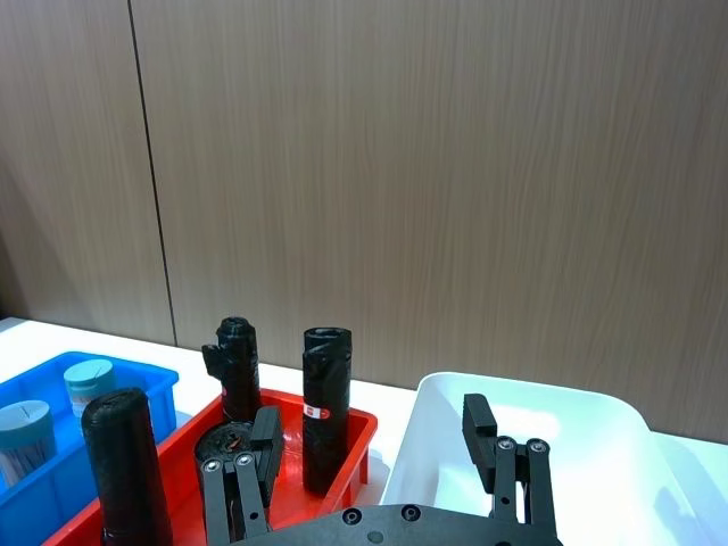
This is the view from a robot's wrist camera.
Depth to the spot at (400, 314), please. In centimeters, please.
60.8cm.
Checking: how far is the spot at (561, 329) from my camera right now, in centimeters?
The spot at (561, 329) sits about 54.8cm away.
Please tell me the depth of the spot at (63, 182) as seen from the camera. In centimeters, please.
I'd say 71.6cm.
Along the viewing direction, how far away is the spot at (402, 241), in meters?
The spot at (402, 241) sits about 0.577m away.
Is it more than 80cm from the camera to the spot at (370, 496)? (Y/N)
N
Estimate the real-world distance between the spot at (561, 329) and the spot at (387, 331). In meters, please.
I'd say 0.223m.
